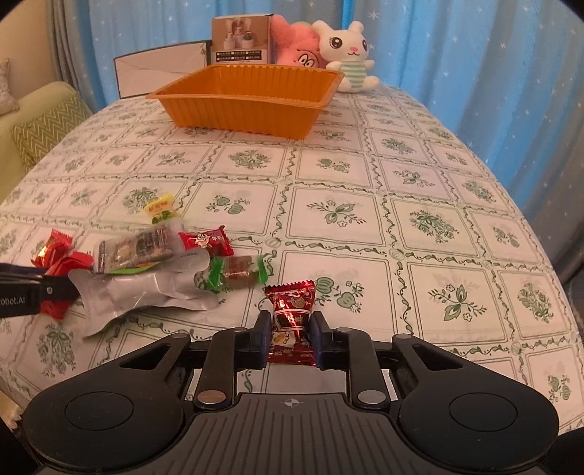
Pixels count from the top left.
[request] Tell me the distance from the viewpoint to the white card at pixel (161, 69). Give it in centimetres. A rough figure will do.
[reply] 50 centimetres.
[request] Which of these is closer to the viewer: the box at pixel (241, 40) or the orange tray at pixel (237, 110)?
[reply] The orange tray.
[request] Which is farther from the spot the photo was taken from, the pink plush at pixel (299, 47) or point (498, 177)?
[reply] Point (498, 177).
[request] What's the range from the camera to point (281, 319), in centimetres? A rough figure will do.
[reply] 14 centimetres.
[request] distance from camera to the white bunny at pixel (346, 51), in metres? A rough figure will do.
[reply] 0.46 metres.
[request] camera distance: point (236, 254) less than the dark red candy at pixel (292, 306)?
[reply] No.
